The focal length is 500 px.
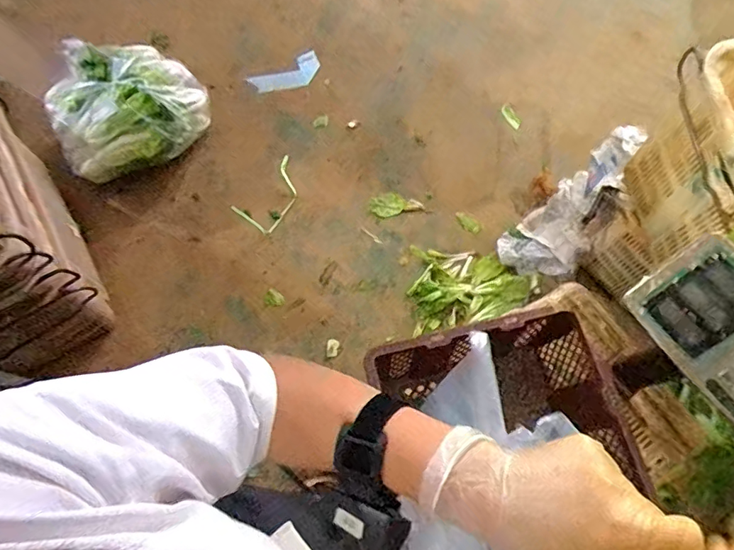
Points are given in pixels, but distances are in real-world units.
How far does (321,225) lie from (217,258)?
0.323 metres

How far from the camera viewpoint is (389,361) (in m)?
0.727

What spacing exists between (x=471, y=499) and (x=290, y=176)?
1.358 metres

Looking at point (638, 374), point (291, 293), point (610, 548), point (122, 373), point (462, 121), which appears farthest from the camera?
point (462, 121)

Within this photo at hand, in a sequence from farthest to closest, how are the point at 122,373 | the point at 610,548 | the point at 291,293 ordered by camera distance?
the point at 291,293 → the point at 122,373 → the point at 610,548

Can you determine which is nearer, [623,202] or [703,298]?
[703,298]

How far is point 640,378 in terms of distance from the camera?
82.6 cm

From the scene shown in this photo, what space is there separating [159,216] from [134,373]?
4.235ft

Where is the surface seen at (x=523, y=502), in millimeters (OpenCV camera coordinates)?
(89, 130, 282)

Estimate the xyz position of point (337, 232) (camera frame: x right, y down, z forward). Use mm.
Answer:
(-91, -129, 1516)

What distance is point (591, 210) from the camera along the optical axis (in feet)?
4.291

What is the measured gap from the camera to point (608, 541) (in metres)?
0.257

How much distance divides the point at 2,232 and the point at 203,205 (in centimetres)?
66.3

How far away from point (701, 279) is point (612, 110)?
4.073 ft

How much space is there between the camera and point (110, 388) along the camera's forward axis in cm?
28.0

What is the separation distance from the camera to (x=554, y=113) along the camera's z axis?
5.512 feet

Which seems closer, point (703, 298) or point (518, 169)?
point (703, 298)

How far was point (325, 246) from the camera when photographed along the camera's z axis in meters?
1.502

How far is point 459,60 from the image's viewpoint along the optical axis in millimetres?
1778

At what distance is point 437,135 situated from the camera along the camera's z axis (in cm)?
164.3

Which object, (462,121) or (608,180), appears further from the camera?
(462,121)

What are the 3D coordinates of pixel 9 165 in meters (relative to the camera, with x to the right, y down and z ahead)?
(-0.779, -0.239, 1.080)

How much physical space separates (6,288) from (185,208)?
1.983 ft
